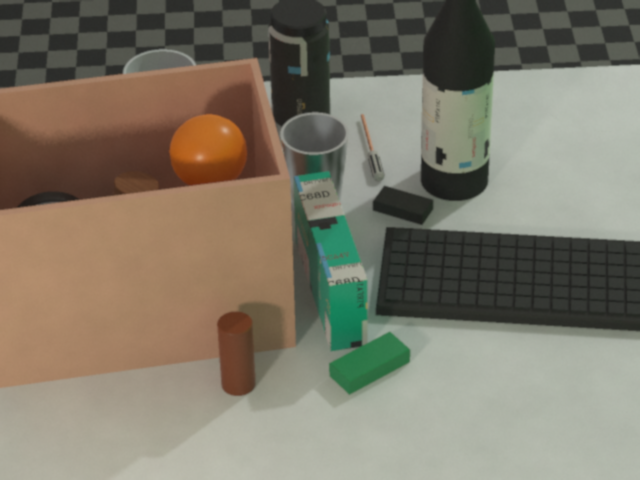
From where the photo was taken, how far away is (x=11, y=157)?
2053mm

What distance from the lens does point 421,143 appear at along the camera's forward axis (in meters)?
2.19

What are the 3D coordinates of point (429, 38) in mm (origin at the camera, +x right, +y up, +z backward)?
(115, 212, -2099)

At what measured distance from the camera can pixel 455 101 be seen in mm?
2115

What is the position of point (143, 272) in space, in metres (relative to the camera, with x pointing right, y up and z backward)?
(-0.171, -0.031, -1.931)

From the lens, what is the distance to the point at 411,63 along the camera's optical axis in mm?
3693

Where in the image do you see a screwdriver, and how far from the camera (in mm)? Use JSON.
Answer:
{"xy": [373, 156], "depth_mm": 2247}

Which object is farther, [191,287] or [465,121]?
[465,121]

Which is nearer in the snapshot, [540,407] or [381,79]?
[540,407]

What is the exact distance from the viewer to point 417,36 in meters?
3.76

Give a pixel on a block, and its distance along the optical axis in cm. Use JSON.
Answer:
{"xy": [369, 362], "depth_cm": 198.5}

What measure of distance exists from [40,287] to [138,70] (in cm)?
45.5

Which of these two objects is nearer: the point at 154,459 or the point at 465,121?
the point at 154,459

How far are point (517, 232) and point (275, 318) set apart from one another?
12.47 inches

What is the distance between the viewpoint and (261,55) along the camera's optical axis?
372.0cm

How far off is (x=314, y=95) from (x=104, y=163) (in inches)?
11.84

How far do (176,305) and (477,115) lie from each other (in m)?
0.40

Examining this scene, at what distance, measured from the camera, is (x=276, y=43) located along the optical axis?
2229 millimetres

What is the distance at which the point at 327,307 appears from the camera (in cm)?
200.1
